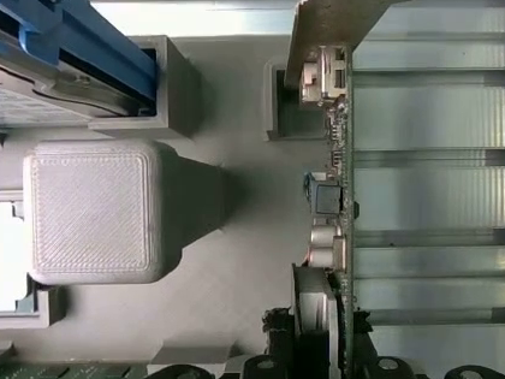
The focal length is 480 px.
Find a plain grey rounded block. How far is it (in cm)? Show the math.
Pixel: (114, 206)
Endpoints: (122, 139), (125, 282)
Span in the image = √((125 − 122)² + (282 − 139)²) = 143 px
True span ≈ 2.8 cm
Distance from the camera = focal length × true span ÷ span in the image = 480 × 2.8 ÷ 143 = 9.4 cm
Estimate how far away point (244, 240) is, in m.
0.23
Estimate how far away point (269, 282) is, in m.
0.23
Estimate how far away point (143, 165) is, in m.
0.09
